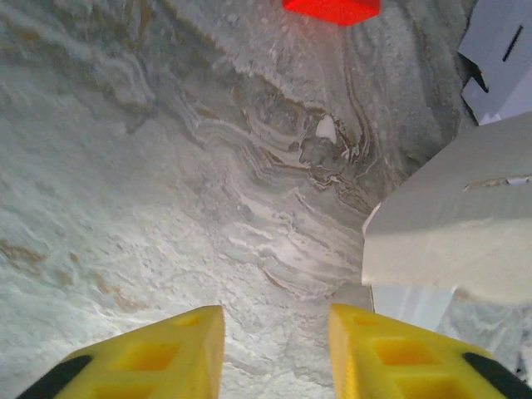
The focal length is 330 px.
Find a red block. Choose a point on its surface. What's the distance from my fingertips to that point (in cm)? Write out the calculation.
Where the fingertips would meet: at (274, 322), depth ≈ 9.3 cm
Red block: at (344, 12), depth ≈ 20.8 cm
Forward = object depth - fingertip depth = 20.8 - 9.3 = 11.5 cm
Right of the fingertips ≈ 4.7 cm
Down from the fingertips ≈ -15.6 cm
Distance = √(forward² + right² + down²) = √(11.5² + 4.7² + (-15.6)²) = 19.9 cm
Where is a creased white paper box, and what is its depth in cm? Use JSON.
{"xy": [497, 39], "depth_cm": 35.1}
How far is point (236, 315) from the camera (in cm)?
20.4
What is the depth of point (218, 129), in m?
0.18
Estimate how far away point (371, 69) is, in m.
0.26
